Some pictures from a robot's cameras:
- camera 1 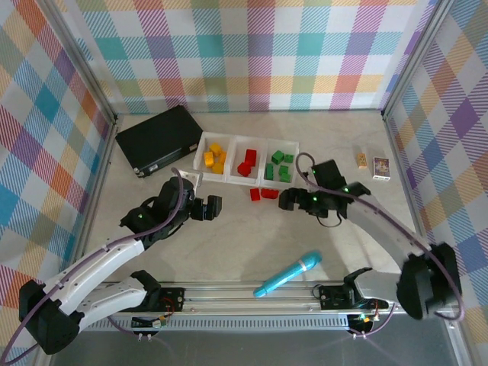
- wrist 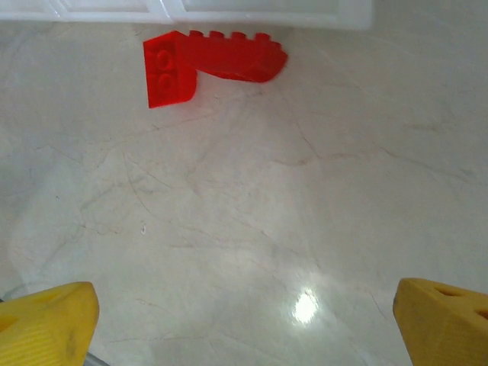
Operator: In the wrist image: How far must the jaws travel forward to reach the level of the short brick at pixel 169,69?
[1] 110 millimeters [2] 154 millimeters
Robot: [2]
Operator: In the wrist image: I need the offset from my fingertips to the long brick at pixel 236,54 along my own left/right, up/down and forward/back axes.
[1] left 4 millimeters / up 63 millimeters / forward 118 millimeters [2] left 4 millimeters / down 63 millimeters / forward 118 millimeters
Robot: [1]
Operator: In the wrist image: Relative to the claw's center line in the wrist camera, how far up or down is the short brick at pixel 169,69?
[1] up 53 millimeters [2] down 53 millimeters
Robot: [1]
